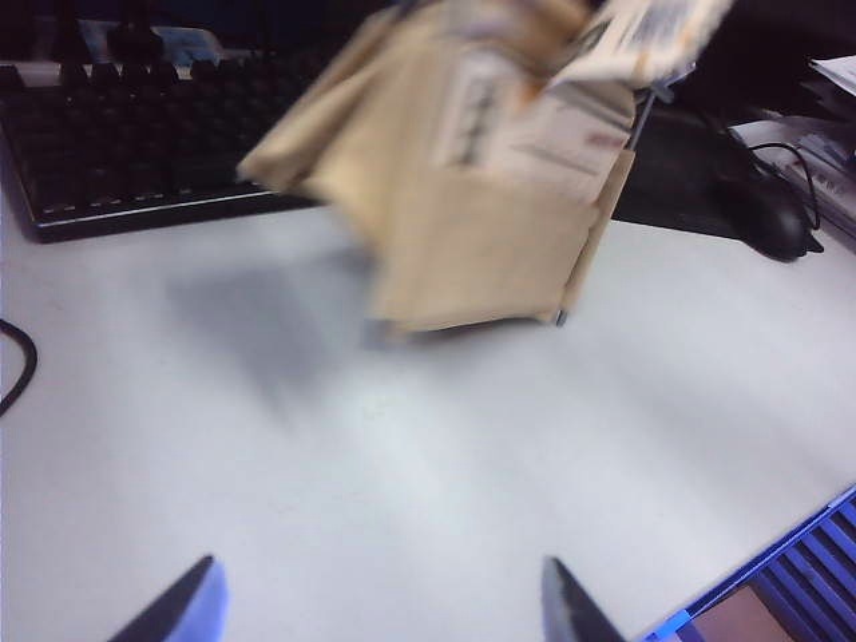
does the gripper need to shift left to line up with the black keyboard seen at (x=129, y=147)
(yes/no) yes
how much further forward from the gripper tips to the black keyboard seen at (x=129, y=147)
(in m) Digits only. 0.308
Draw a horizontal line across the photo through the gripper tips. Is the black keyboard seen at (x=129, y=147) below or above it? above
